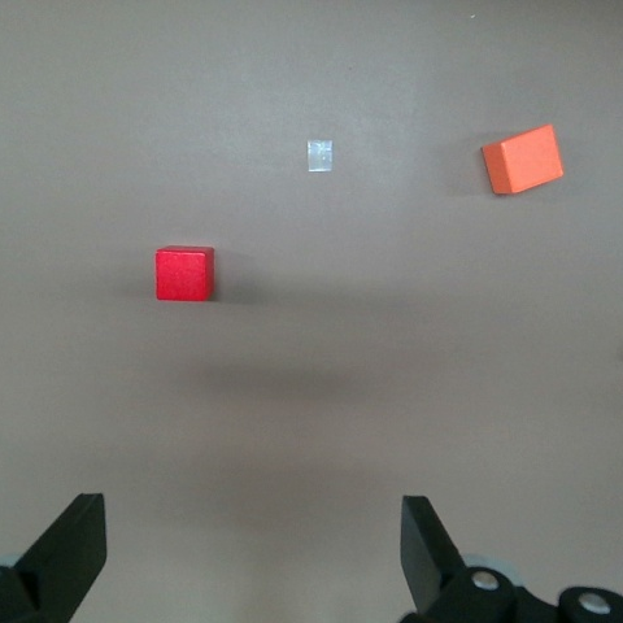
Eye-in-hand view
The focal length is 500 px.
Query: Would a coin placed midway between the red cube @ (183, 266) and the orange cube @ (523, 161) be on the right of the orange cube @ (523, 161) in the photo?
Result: no
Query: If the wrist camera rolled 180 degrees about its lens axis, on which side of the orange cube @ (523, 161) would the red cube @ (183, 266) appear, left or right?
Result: right
